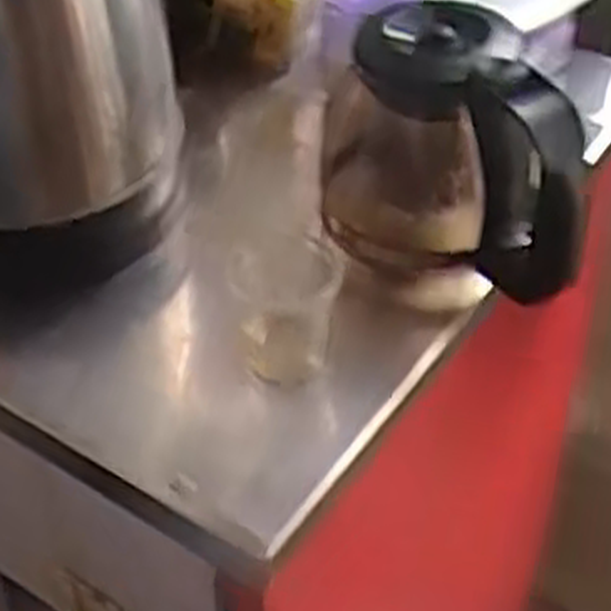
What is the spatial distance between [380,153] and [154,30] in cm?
13.7

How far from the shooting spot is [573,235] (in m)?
0.524

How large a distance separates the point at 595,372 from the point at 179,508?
768mm

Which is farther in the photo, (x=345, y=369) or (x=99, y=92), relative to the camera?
(x=345, y=369)

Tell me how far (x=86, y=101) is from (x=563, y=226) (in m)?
0.230

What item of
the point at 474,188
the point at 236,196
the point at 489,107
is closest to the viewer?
the point at 489,107

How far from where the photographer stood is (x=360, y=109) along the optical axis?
0.667 m

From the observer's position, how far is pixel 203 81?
2.504 feet

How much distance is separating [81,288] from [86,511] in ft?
0.363

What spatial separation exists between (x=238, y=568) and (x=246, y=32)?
1.277ft

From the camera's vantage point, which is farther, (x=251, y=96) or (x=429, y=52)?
(x=251, y=96)

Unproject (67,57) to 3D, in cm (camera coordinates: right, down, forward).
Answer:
(-11.3, -11.8, 54.1)

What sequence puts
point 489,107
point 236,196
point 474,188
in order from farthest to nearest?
point 236,196 > point 474,188 > point 489,107

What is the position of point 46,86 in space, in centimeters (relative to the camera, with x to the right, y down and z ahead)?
(-12.4, -10.5, 54.5)

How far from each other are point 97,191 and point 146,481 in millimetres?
158

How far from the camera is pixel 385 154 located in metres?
0.622

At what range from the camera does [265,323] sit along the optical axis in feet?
1.785

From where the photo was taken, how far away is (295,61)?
738 mm

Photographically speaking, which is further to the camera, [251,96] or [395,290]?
[251,96]

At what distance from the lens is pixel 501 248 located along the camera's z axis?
0.556 meters

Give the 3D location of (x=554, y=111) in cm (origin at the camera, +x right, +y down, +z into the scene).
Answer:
(10.7, -8.4, 51.1)

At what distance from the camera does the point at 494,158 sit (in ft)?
1.790

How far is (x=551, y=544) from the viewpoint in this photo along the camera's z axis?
1423 millimetres
